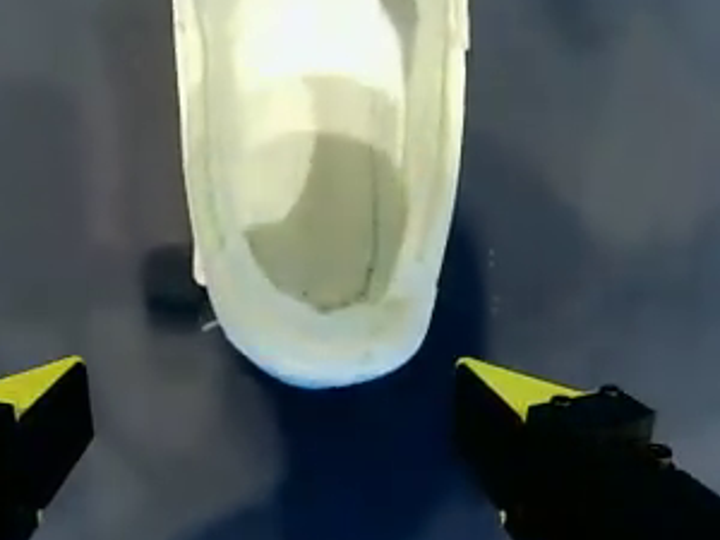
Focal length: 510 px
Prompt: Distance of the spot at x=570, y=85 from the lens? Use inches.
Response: 8.5 inches.

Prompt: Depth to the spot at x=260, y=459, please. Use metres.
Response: 0.217 metres.

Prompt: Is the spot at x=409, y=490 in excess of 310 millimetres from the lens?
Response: Nope.

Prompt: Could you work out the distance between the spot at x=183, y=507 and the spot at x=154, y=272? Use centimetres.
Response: 11.7 centimetres.

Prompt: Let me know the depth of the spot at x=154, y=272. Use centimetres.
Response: 20.3 centimetres.

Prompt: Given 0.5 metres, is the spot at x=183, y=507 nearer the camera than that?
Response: Yep.

